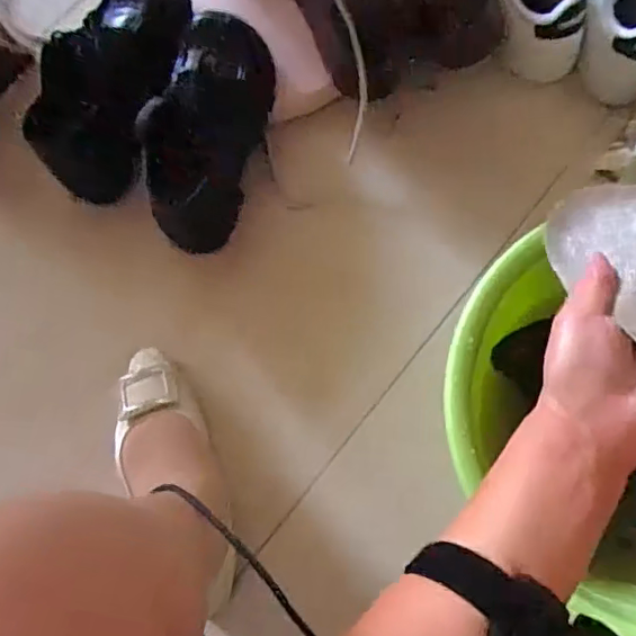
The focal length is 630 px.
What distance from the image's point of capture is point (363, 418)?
0.640 metres

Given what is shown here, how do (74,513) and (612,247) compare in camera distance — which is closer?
(74,513)

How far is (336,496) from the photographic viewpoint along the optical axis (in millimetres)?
621

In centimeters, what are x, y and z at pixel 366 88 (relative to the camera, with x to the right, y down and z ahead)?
(5.2, -24.6, 67.4)

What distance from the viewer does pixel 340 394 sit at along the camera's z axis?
0.641m

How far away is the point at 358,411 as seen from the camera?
2.101ft

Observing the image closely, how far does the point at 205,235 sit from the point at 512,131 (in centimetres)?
36.6

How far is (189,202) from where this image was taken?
67.4 cm

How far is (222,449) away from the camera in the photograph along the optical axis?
61.1cm

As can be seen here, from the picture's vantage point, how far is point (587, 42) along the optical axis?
2.295ft

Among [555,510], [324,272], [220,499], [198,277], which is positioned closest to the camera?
[555,510]

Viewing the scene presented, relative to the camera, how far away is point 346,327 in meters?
0.647

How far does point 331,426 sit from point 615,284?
0.344 metres

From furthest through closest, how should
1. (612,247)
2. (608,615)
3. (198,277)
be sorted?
(198,277), (608,615), (612,247)

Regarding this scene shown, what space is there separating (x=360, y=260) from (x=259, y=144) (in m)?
0.187

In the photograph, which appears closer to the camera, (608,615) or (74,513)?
(74,513)

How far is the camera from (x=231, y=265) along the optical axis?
72.0 centimetres

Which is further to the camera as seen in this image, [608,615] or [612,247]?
[608,615]

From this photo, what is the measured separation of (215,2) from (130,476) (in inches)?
21.05

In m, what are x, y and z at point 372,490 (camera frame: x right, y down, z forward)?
(0.053, 0.170, 0.622)

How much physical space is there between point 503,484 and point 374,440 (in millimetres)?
321

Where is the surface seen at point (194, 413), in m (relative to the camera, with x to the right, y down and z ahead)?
(-0.123, 0.095, 0.633)

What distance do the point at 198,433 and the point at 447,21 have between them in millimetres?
486
